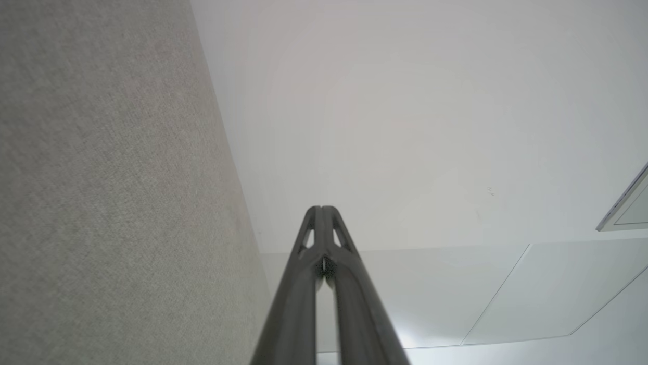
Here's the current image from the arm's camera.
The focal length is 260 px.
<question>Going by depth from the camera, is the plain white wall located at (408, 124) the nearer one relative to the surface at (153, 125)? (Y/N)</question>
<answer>N</answer>
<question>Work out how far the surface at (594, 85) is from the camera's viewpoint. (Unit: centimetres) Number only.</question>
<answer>44.6</answer>
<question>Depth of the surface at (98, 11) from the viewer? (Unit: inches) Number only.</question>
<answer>6.2</answer>
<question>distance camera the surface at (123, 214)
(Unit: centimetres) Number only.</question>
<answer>17.8</answer>
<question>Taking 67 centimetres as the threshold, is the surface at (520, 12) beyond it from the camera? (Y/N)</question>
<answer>N</answer>
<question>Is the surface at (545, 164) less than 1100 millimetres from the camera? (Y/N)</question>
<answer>Y</answer>
